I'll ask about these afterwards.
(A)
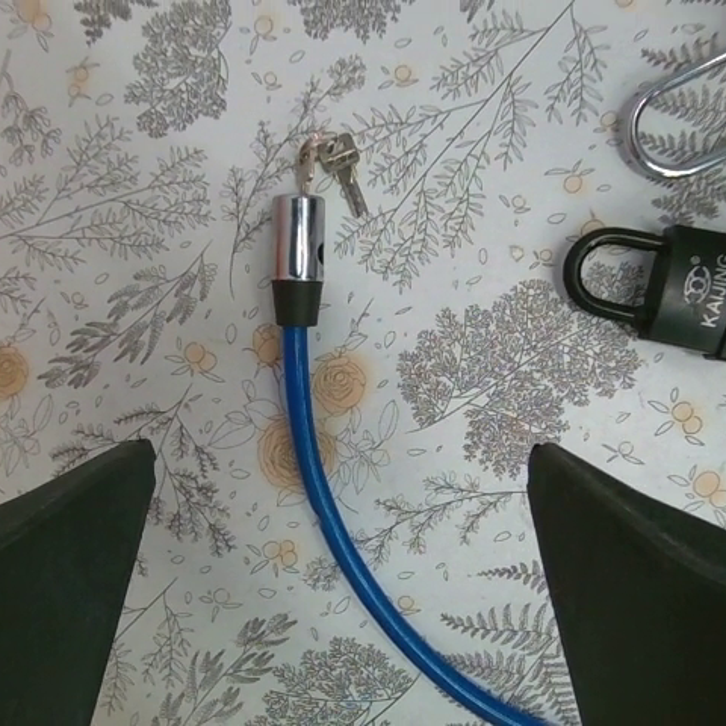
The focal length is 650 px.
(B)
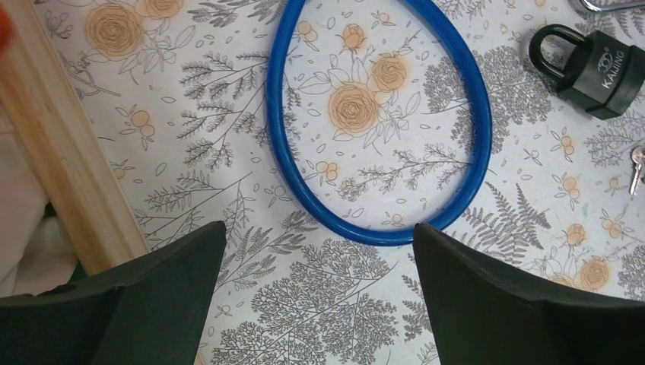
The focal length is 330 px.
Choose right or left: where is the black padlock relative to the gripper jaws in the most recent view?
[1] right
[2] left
1

